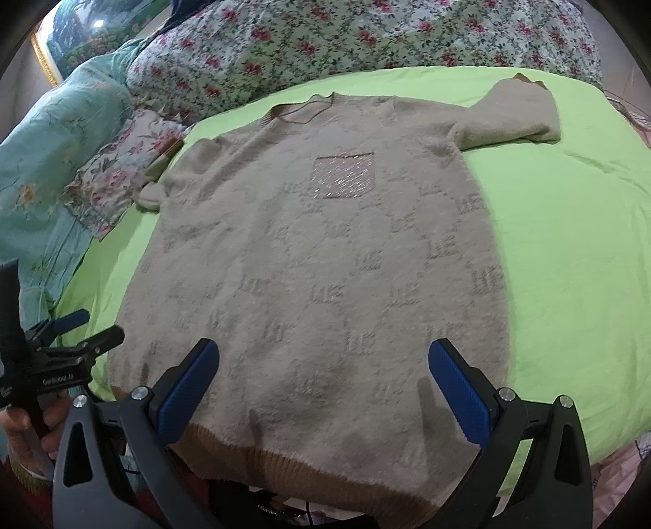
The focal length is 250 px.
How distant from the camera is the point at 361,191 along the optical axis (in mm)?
260

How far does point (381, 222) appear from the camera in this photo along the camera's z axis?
225 mm

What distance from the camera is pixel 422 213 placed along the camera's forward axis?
20.8cm

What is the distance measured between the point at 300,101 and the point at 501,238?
0.47 meters

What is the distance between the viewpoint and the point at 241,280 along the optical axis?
227 mm

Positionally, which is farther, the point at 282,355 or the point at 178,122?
the point at 178,122

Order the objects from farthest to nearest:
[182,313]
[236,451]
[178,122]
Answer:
[178,122], [182,313], [236,451]

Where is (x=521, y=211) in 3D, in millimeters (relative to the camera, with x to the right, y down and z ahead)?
(178, -52, 169)

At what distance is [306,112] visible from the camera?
39.7 cm

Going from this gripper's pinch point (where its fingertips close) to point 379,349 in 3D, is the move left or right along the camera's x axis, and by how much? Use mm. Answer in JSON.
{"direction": "right", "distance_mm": 37}

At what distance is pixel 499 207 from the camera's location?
0.590 ft

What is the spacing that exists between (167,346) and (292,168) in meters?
0.27

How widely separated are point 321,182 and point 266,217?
7.6 cm

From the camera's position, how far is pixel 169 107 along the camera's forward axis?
0.55 meters

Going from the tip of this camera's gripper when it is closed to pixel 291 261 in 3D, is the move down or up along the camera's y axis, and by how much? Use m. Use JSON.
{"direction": "up", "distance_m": 0.043}

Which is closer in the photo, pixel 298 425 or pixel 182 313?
pixel 298 425

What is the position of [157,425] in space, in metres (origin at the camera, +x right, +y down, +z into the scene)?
(-0.050, 0.047, 0.052)

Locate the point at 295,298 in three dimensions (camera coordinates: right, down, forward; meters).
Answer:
(-0.023, 0.024, 0.205)

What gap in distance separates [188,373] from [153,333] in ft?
0.68

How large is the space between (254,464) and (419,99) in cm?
50.2

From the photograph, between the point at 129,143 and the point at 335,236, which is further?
the point at 129,143

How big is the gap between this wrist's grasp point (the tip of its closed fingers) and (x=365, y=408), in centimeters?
5.8

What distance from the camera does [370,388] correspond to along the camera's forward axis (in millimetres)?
146

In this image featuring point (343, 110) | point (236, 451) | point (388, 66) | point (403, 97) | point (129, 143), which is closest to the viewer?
point (236, 451)

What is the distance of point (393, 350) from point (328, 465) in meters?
0.09

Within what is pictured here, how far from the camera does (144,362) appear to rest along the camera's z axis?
0.20 meters

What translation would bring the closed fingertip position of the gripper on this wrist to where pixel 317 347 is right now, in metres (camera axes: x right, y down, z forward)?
(-0.005, 0.020, 0.045)
